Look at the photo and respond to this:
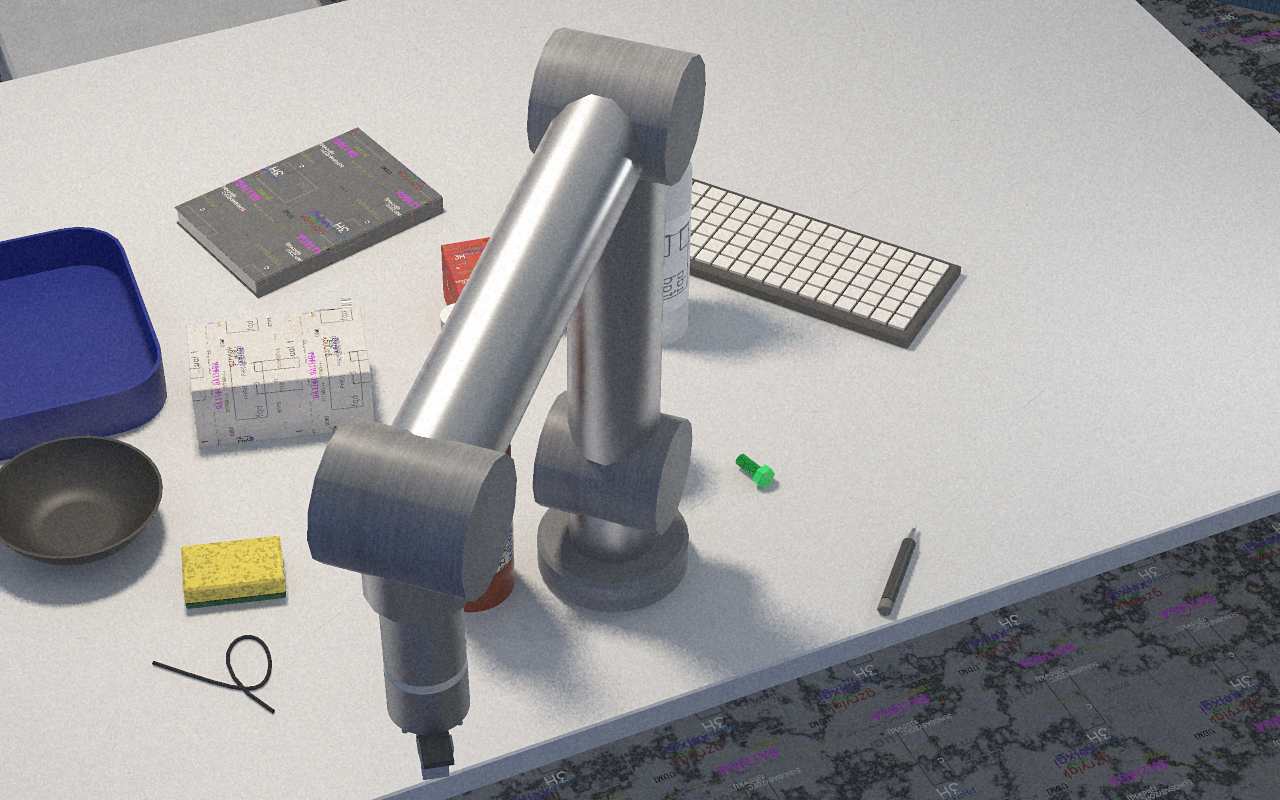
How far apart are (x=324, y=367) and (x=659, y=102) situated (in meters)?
0.580

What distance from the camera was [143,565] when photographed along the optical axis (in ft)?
7.561

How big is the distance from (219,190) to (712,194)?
1.643ft

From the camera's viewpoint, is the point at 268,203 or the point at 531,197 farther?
the point at 268,203

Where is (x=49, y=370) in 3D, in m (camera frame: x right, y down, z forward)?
(-0.558, -0.028, 2.492)

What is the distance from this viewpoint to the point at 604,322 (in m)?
2.088

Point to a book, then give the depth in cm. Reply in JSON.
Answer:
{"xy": [308, 211], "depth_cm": 265.1}

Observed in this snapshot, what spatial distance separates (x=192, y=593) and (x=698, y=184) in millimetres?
736

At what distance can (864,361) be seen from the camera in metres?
2.518

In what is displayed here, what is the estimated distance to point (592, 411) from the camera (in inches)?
84.81

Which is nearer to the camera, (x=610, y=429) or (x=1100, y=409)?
(x=610, y=429)

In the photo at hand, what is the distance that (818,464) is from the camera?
241.0cm

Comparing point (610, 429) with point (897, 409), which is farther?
point (897, 409)

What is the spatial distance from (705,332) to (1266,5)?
2.299 metres

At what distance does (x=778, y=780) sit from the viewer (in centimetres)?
324.1

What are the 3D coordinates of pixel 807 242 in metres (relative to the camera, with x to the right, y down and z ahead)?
(0.167, -0.157, 2.628)

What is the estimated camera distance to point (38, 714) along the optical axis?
2.174 m

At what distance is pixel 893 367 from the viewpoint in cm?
251.2
